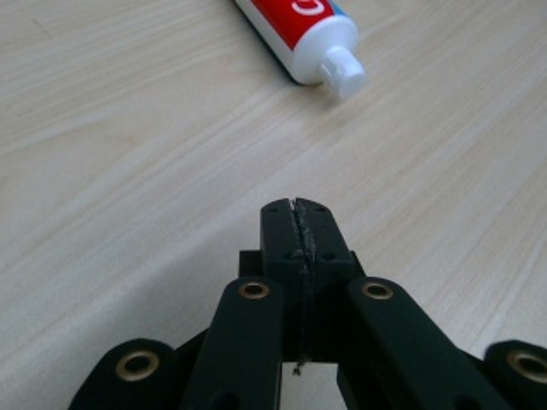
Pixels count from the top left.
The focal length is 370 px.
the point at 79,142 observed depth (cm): 16
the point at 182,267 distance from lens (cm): 14
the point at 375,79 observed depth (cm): 21
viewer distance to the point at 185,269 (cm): 14
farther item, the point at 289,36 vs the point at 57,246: point at 289,36
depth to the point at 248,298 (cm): 7
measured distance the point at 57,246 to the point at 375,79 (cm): 18
